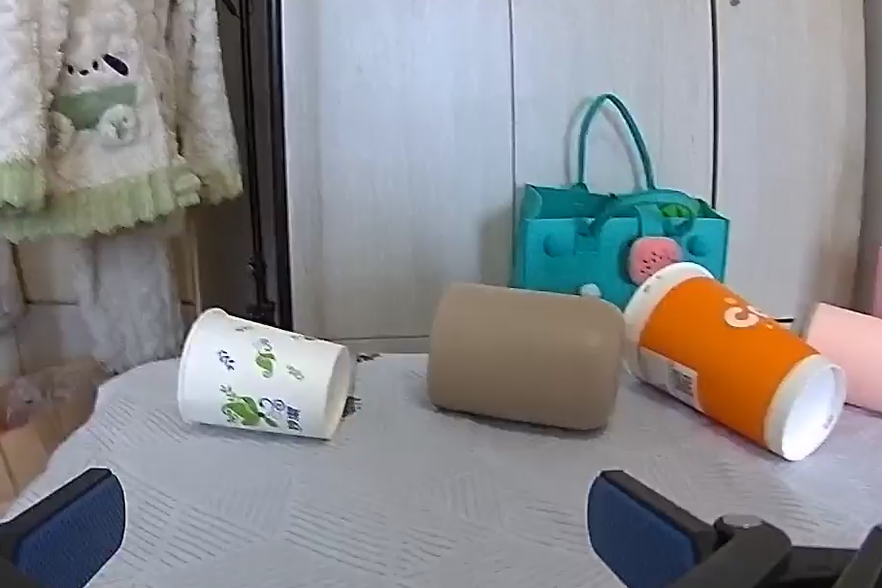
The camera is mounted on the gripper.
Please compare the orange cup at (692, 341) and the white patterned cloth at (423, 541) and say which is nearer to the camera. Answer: the white patterned cloth
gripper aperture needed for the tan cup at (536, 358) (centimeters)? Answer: 7cm
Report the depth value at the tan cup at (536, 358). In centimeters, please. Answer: 39cm
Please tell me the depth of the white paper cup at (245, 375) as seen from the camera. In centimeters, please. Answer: 38cm
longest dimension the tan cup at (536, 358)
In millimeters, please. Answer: 106mm
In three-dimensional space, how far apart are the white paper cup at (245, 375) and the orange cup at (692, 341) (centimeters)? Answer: 26cm
